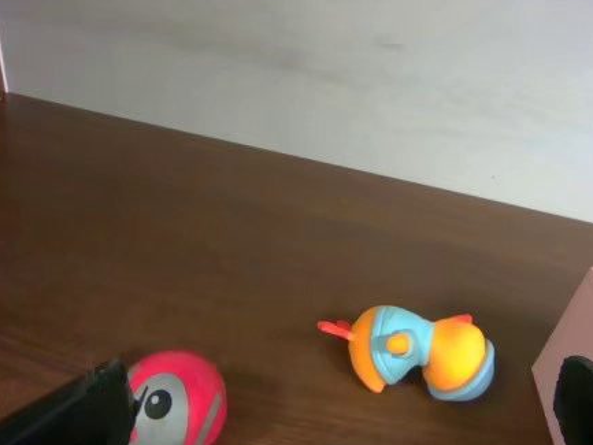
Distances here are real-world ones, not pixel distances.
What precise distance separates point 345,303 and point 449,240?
0.176 meters

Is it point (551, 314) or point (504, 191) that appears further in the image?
point (504, 191)

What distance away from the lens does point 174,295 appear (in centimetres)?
36.5

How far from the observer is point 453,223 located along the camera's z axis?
1.699 ft

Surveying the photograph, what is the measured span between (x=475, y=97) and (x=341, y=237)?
10.14 inches

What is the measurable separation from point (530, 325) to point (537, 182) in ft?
0.878

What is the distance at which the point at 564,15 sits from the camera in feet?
1.546

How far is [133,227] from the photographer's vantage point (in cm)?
43.9

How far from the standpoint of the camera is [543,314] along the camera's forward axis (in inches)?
15.32

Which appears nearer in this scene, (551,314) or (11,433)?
(11,433)

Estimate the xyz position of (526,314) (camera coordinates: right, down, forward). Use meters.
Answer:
(0.212, 0.085, 0.387)

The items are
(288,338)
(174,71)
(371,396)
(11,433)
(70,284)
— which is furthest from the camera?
(174,71)

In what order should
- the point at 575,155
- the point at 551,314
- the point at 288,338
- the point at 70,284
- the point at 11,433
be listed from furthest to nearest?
the point at 575,155 > the point at 551,314 > the point at 70,284 > the point at 288,338 > the point at 11,433

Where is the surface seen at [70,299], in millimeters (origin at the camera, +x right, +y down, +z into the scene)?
(-166, 57, 349)

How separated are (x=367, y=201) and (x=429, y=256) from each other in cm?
11.8

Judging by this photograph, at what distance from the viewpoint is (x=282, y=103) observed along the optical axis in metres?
0.602

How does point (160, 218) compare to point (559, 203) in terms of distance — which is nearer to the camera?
point (160, 218)

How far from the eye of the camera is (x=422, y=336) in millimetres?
282

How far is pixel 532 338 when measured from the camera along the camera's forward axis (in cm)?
36.0

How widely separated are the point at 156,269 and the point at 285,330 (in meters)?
0.126

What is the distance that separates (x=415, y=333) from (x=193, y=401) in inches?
5.50

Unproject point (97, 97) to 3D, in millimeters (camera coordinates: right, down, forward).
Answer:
(-277, -176, 663)

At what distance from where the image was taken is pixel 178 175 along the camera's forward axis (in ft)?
1.778
